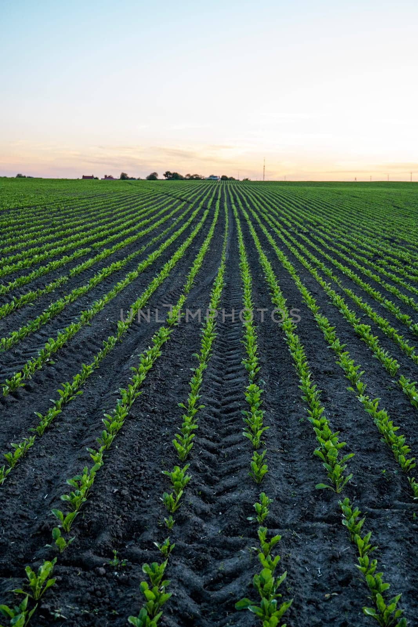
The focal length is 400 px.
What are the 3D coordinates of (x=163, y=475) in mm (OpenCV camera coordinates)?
(-540, 1923, 4734)

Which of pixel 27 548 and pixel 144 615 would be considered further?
pixel 27 548

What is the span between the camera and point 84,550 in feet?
12.1

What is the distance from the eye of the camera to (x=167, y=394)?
21.5 feet

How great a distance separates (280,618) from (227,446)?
2.33m

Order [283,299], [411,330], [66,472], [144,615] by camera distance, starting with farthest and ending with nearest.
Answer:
[283,299] → [411,330] → [66,472] → [144,615]

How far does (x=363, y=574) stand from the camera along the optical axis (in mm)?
3436

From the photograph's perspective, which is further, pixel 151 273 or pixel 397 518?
pixel 151 273

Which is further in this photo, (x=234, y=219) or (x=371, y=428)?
(x=234, y=219)

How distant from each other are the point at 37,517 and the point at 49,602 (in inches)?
40.3

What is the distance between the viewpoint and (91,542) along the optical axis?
12.4 feet

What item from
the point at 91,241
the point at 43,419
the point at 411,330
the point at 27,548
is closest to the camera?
the point at 27,548

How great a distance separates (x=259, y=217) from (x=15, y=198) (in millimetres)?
19887

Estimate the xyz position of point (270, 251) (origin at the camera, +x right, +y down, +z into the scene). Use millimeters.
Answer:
(2991, -3001, 19391)

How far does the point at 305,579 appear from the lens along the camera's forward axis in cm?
346

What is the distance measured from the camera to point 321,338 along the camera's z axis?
9008mm

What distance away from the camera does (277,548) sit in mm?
3756

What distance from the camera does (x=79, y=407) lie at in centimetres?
607

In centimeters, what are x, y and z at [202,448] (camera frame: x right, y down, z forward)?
(-8, 178, 526)

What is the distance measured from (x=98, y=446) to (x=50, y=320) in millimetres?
4988

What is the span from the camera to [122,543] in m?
3.81

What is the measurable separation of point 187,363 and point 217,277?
22.2ft

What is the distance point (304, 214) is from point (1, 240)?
87.6 feet
